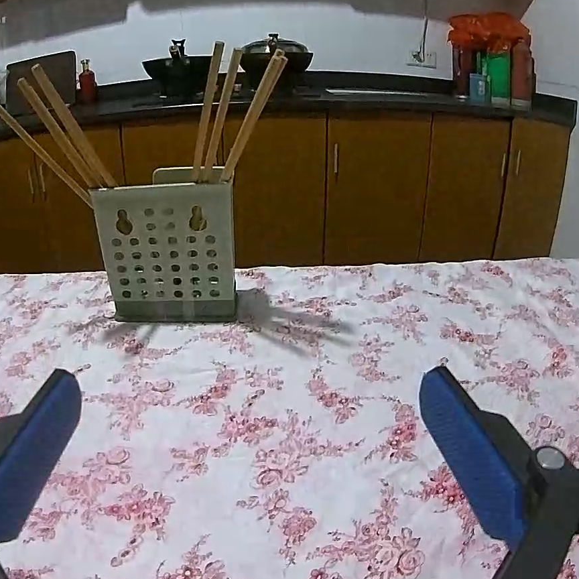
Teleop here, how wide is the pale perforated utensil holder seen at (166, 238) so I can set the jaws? 13.0 centimetres
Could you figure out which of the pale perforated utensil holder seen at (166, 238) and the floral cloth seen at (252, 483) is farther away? the pale perforated utensil holder
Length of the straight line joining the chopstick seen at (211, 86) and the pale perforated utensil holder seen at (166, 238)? 15.0 centimetres
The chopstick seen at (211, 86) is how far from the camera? 29.1 centimetres
